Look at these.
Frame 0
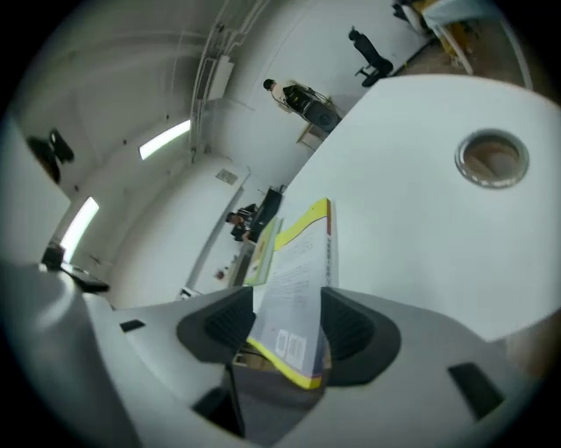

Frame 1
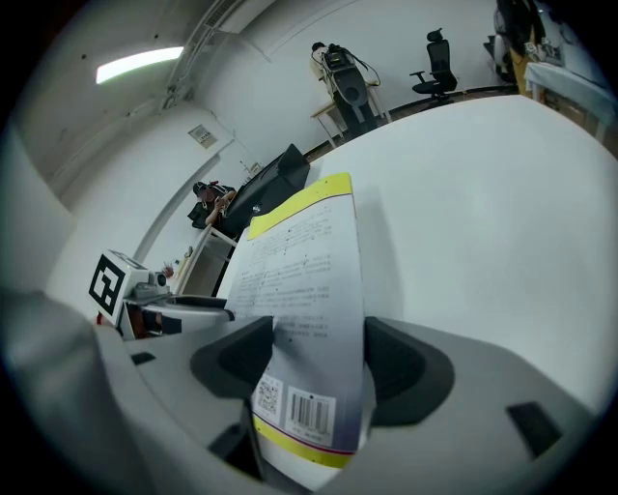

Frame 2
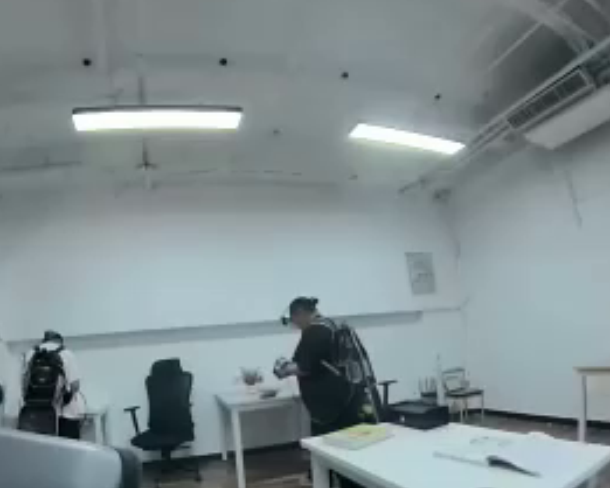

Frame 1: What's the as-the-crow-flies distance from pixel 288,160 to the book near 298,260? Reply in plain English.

roughly 27 centimetres

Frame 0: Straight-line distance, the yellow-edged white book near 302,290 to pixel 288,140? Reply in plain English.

roughly 363 centimetres

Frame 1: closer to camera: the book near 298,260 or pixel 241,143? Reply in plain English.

The closer one is the book near 298,260.

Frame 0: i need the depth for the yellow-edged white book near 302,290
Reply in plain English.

The depth is 18 centimetres.

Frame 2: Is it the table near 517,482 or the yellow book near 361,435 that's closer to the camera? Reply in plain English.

The table, it seems.

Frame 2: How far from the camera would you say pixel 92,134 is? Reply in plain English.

I'd estimate 294 centimetres.

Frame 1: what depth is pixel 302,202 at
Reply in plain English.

Maybe 18 centimetres.

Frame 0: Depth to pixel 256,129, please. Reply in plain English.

296 centimetres or so.

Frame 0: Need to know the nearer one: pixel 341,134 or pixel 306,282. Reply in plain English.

Pixel 306,282, it seems.

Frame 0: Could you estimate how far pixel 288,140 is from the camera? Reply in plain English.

306 centimetres.

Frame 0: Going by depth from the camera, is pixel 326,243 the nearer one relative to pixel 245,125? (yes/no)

Yes

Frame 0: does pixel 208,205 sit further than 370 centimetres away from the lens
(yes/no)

No

